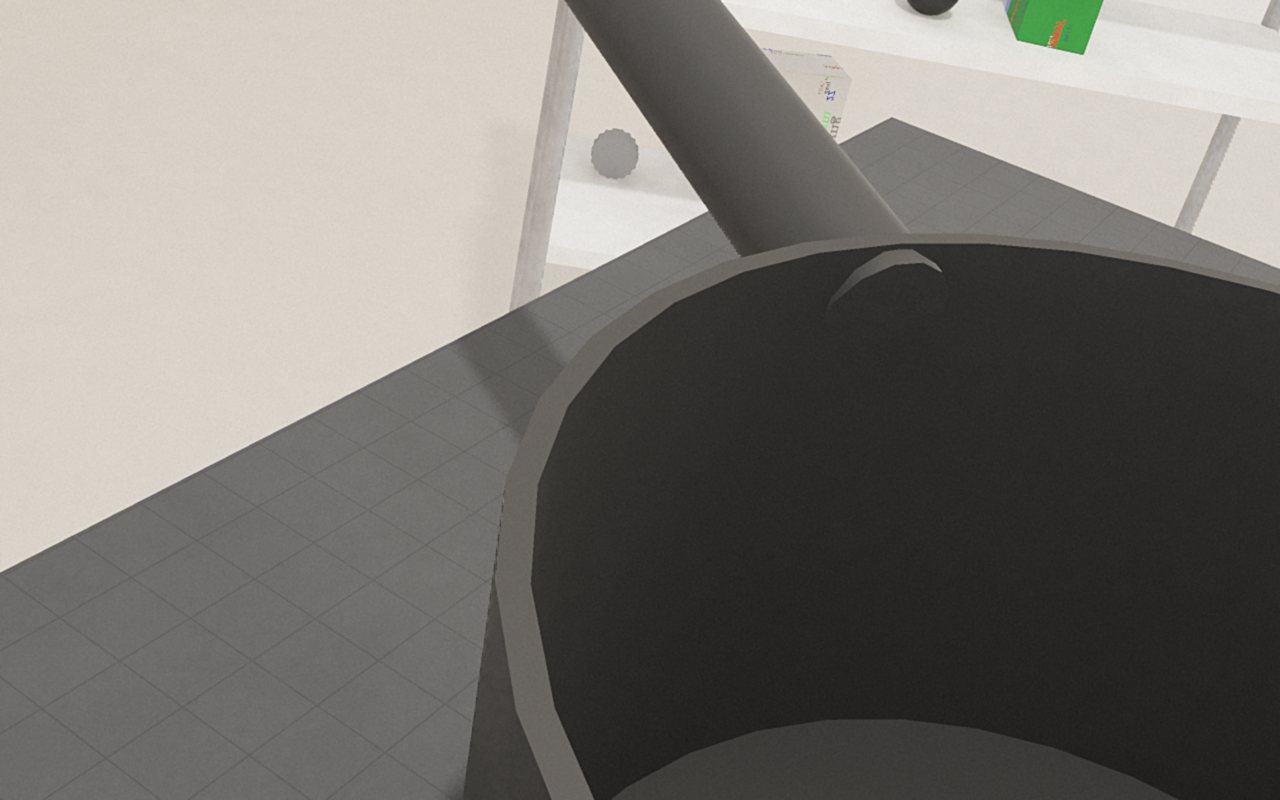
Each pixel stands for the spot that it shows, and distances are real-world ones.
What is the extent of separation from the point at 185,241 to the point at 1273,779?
2.154m

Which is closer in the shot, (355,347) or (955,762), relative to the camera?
(955,762)

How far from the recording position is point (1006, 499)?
225 millimetres

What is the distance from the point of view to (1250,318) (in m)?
0.207

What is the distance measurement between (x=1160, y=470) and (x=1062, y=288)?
0.120ft

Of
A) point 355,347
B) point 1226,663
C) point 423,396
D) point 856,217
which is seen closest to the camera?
point 856,217

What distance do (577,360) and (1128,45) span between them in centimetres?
127.7

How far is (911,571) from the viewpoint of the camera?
0.755ft

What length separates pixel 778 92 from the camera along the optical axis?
218 millimetres

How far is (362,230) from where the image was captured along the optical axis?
2347 mm

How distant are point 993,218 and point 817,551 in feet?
0.889

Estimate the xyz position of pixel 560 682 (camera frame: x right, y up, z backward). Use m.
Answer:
(-0.010, -0.036, -0.183)

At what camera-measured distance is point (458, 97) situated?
2.920m

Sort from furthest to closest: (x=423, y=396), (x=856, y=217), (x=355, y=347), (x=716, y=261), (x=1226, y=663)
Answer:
1. (x=355, y=347)
2. (x=716, y=261)
3. (x=423, y=396)
4. (x=1226, y=663)
5. (x=856, y=217)

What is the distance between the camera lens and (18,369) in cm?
184.2

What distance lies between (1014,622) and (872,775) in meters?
0.035

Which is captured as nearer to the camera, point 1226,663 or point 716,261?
point 1226,663

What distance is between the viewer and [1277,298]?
20.4 centimetres

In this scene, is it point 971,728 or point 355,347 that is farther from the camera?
point 355,347

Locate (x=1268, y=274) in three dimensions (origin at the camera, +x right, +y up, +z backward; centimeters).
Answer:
(20.7, 4.1, -46.7)

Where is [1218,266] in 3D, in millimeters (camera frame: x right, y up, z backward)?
(189, 44, -465)

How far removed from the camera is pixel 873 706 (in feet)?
0.805

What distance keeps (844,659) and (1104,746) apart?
0.164 ft
